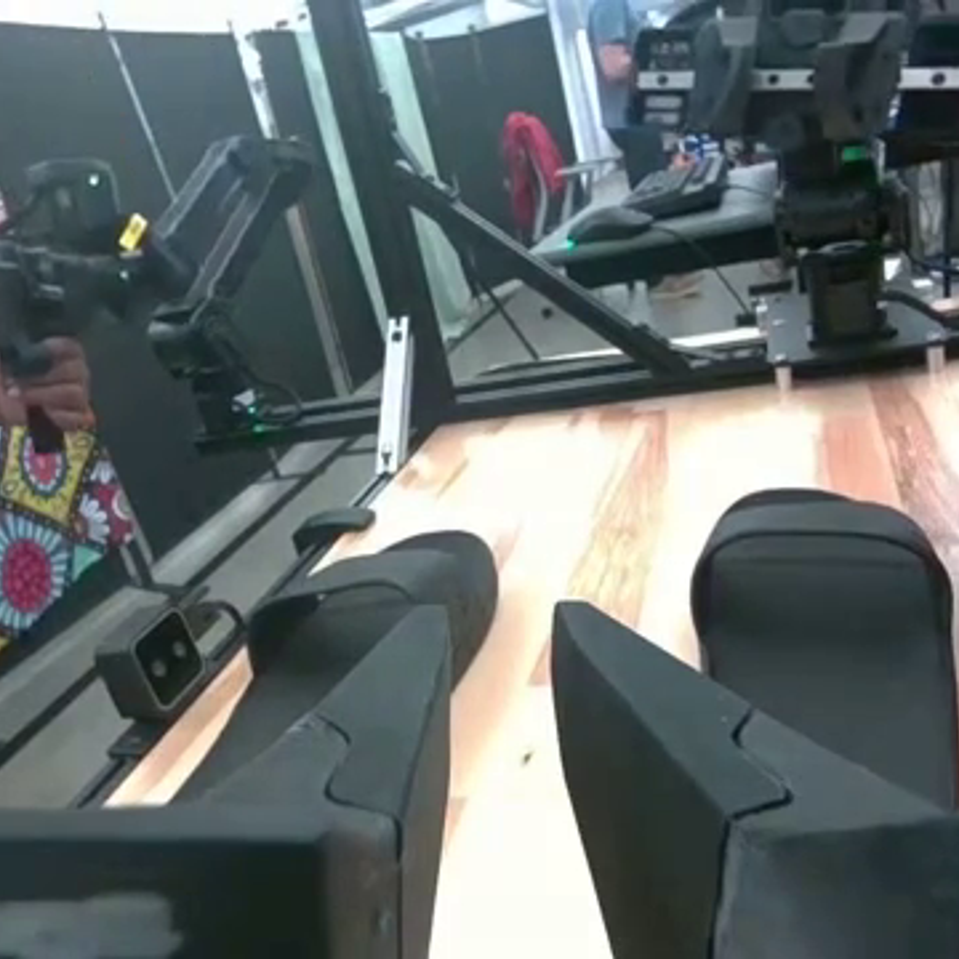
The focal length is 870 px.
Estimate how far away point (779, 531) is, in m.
0.383
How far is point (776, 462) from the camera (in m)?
0.567
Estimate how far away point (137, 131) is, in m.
2.815
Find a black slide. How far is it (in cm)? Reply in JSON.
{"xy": [819, 584], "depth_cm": 35.6}
